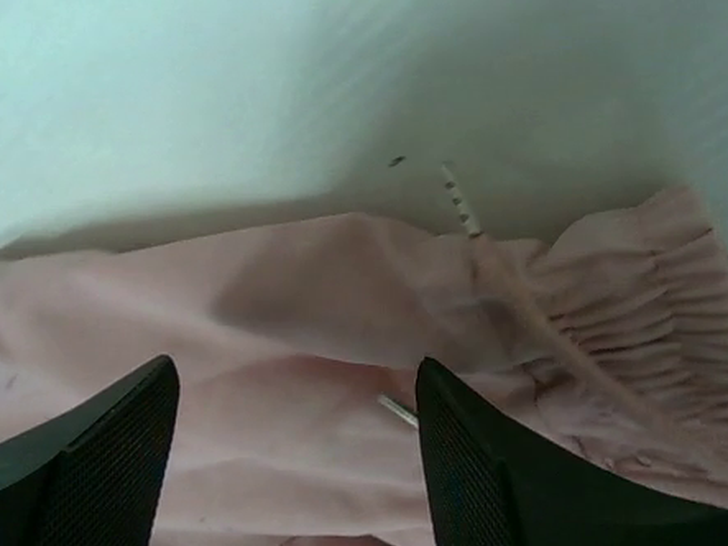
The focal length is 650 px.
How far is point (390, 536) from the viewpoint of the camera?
0.217 metres

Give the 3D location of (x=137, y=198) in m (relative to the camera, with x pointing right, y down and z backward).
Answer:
(-0.063, -0.021, -0.176)

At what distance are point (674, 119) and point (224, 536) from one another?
0.675 feet

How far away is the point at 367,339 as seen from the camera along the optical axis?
0.170 meters

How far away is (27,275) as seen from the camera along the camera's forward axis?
0.630 feet

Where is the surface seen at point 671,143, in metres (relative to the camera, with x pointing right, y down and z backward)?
(0.062, -0.026, -0.136)

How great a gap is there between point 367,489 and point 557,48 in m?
0.138

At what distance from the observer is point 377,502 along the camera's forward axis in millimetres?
202

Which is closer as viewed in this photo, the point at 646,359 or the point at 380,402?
the point at 646,359

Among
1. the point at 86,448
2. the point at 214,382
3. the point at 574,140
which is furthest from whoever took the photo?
the point at 214,382

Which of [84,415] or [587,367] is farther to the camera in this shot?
[587,367]

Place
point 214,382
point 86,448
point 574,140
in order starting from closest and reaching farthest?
point 86,448 < point 574,140 < point 214,382

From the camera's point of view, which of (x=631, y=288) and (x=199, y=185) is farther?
(x=199, y=185)

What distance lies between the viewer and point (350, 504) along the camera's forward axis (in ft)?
0.671

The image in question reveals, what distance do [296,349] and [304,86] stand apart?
0.071 meters

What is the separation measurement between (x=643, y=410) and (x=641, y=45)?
83 mm

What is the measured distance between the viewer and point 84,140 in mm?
166

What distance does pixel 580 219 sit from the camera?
14.9cm

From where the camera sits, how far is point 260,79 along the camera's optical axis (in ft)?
0.472

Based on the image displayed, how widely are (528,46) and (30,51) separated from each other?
4.52 inches

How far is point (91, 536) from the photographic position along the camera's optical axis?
0.296 feet

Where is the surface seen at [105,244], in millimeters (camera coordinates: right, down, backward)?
(-79, -9, -191)

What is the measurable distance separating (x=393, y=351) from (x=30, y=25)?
0.118 m
